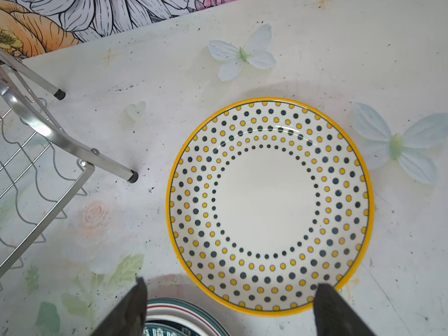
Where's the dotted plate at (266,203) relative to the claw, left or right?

Right

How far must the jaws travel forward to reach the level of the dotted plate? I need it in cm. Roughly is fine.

Approx. 17cm

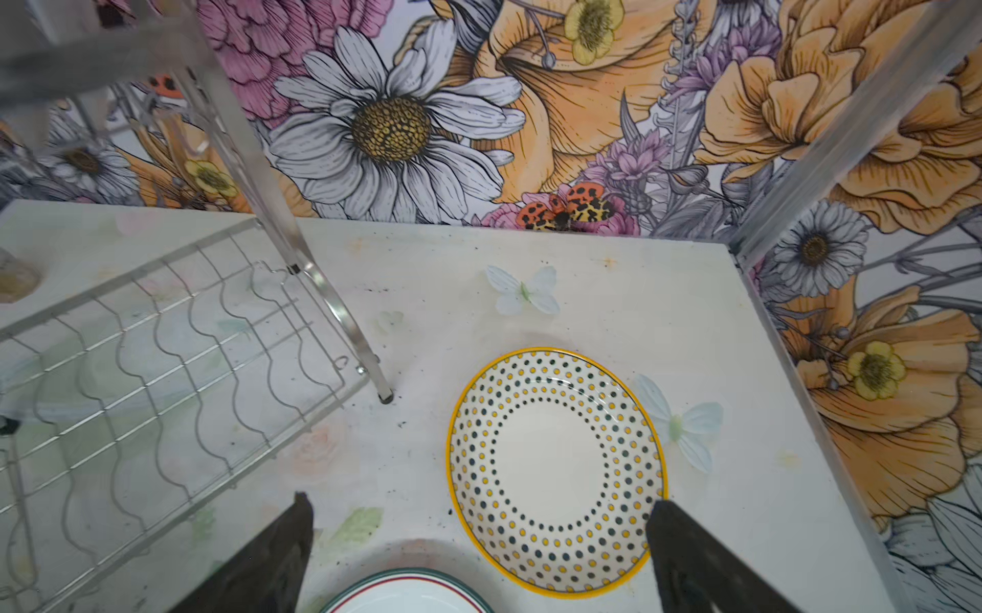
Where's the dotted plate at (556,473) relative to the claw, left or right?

Right

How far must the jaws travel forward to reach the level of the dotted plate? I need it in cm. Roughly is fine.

Approx. 18cm

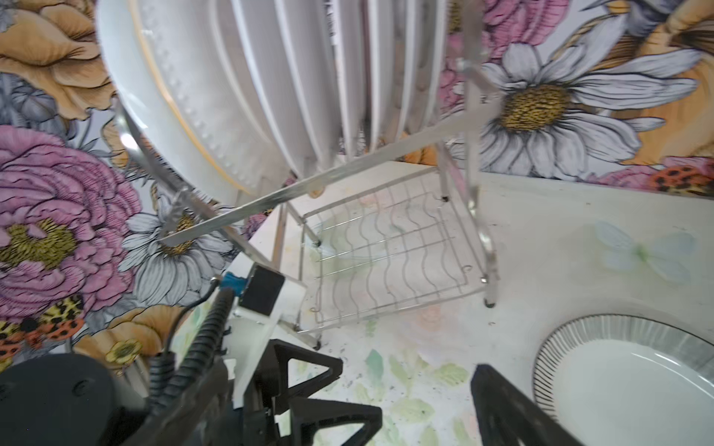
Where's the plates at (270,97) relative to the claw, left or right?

Left

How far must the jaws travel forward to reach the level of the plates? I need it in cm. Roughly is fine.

Approx. 13cm

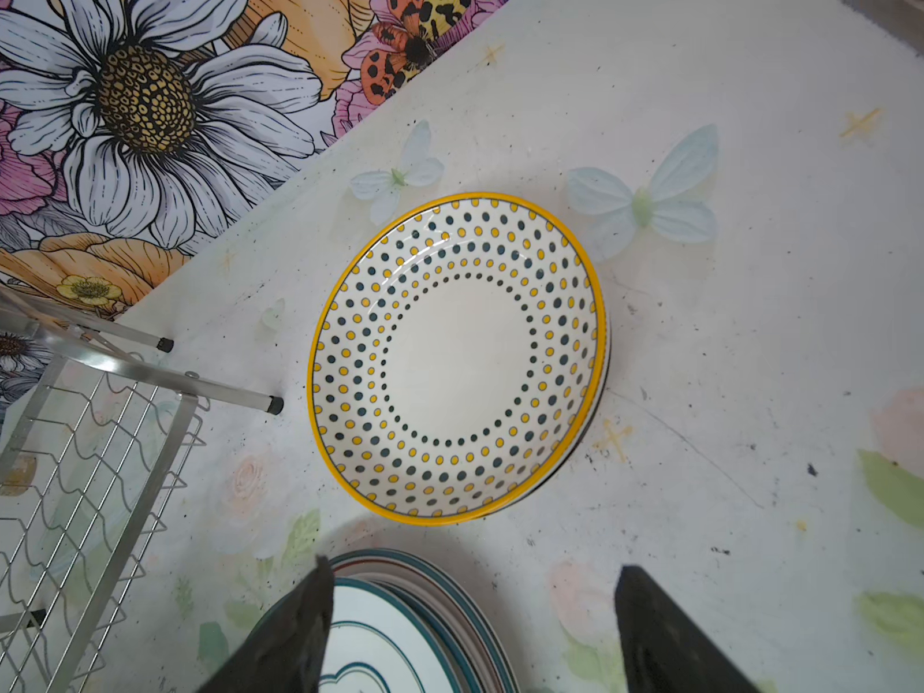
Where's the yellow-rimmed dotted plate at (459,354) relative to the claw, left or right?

Left

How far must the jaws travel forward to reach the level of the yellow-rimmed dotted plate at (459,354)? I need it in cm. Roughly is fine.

Approx. 19cm

